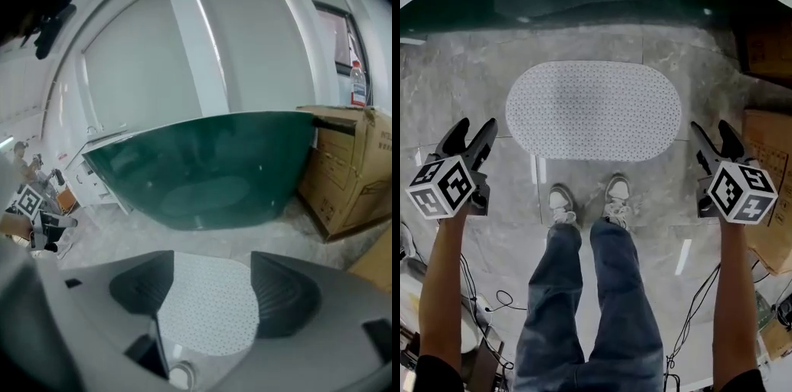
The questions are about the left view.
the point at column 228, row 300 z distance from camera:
328mm.
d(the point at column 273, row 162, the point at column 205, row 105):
783mm.
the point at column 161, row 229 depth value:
782mm.
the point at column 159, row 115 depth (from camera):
1050mm.
